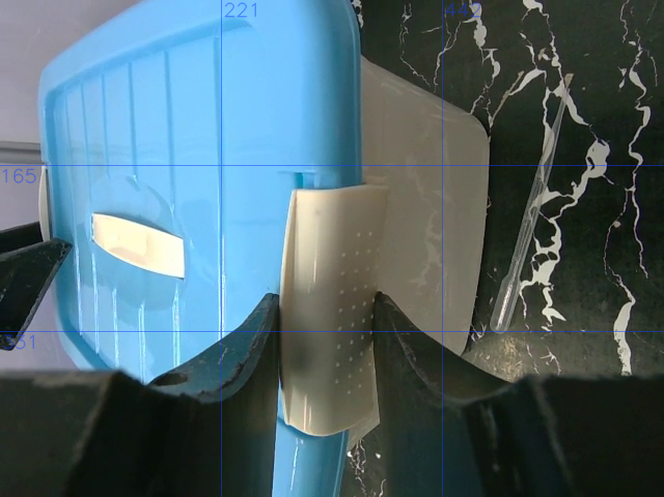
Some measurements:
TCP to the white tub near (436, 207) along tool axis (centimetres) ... 7.1
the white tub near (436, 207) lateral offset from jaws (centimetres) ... right by 5.4
